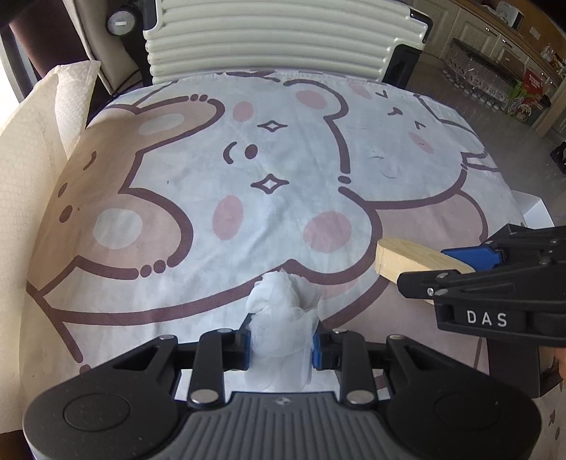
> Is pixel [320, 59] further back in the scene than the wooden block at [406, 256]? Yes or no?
yes
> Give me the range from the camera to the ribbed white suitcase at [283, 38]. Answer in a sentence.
The ribbed white suitcase at [283, 38] has a depth from the camera of 31.1 centimeters.
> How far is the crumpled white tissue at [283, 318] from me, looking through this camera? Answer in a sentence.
As far as I can tell, the crumpled white tissue at [283, 318] is 12.7 centimeters from the camera.
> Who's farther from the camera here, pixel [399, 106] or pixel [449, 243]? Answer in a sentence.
As for pixel [399, 106] and pixel [449, 243], the farther away is pixel [399, 106].
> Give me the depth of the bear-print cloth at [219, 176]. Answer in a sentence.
Along the camera's viewing axis, the bear-print cloth at [219, 176] is 26.3 centimeters out.
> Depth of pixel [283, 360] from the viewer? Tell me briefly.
The picture puts pixel [283, 360] at a depth of 12.1 centimeters.
